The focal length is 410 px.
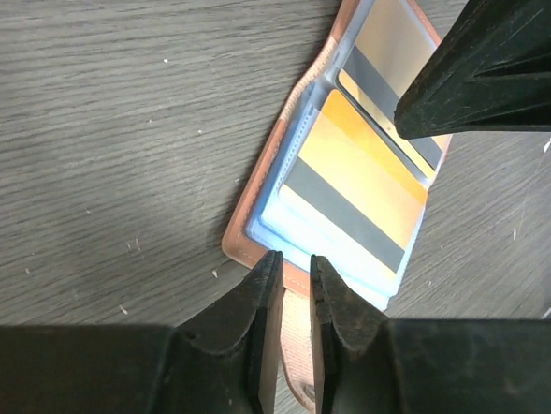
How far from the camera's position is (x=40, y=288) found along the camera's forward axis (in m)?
0.12

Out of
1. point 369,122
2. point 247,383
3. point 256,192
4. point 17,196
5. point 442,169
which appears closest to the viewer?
point 247,383

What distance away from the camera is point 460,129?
6.27 inches

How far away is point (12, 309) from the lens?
121mm

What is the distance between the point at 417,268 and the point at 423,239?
0.02 m

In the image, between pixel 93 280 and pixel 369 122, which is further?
pixel 369 122

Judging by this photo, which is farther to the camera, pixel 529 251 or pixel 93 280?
pixel 529 251

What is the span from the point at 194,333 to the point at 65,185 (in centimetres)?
7.5

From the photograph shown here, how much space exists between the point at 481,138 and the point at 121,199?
228 mm

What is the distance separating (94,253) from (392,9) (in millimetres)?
169

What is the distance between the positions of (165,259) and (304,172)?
0.207 ft

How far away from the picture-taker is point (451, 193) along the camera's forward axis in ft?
0.80

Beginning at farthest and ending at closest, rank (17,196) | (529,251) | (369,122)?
1. (529,251)
2. (369,122)
3. (17,196)

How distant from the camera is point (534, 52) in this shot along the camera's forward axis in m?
0.13

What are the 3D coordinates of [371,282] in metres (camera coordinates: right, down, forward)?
(0.047, 0.036, 0.192)

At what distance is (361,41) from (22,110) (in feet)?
0.44

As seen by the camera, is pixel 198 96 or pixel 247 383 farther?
pixel 198 96

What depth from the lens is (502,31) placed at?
122mm

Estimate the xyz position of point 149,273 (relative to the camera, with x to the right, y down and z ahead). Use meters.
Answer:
(-0.043, 0.023, 0.142)

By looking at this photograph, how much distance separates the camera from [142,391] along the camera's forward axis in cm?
3.2

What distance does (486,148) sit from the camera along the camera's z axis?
26.4cm

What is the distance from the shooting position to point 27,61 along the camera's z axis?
4.65 inches

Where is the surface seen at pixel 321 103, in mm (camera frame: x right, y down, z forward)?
(19, -43, 167)
